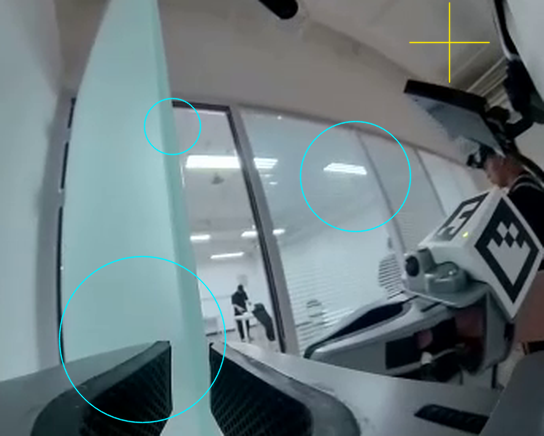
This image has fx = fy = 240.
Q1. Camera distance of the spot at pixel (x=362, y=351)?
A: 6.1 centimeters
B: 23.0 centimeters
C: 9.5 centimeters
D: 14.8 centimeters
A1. D: 14.8 centimeters

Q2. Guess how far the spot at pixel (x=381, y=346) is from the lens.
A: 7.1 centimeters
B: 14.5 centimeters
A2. B: 14.5 centimeters

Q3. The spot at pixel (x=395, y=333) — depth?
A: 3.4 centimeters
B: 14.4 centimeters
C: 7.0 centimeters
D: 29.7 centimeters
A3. B: 14.4 centimeters

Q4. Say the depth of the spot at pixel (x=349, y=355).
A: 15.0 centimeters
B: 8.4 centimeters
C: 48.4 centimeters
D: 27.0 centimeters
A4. A: 15.0 centimeters

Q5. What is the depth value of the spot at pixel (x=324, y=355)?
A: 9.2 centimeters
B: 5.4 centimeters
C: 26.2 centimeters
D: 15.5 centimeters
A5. D: 15.5 centimeters

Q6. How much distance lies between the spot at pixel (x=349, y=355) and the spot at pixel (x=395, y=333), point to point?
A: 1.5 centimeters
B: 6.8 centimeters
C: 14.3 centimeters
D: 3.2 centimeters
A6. D: 3.2 centimeters

